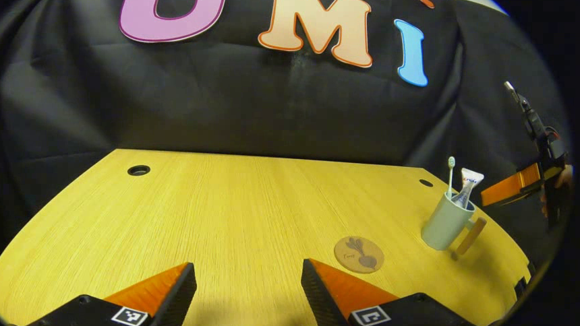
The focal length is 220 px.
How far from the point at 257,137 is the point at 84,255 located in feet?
1.633

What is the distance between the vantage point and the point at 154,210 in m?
0.283

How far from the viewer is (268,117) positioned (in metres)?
0.553

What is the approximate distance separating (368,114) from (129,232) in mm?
688

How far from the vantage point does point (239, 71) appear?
18.51 inches

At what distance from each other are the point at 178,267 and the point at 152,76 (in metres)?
0.499

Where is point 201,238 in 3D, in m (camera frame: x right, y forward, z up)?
(-0.117, 0.257, -0.117)

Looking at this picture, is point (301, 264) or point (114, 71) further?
point (114, 71)

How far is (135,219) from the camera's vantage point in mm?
249

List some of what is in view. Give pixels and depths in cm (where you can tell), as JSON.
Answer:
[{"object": "coaster", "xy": [359, 254], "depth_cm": 29.0}, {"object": "cup", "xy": [446, 223]}]

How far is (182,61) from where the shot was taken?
41.1 centimetres

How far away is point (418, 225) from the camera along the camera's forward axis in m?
0.392

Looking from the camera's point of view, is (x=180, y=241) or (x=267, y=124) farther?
(x=267, y=124)

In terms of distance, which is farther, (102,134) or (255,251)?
(102,134)

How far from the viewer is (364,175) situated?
1.995 ft

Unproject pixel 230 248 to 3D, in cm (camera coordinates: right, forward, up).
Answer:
(-7.5, 25.4, -12.8)

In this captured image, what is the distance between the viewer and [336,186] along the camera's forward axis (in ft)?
1.648

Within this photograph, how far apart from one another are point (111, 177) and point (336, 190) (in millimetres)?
497
